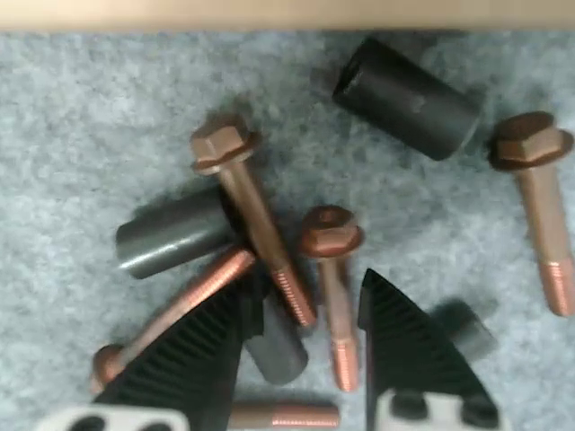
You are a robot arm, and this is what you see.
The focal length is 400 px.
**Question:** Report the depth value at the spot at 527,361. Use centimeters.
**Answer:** approximately 15.8 centimetres

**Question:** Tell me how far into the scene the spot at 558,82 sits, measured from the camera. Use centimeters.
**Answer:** approximately 11.5 centimetres

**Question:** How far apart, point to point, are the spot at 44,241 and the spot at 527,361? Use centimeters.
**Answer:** approximately 18.0 centimetres

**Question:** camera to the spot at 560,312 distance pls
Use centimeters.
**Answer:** approximately 14.0 centimetres

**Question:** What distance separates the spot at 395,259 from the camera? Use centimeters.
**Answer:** approximately 13.8 centimetres

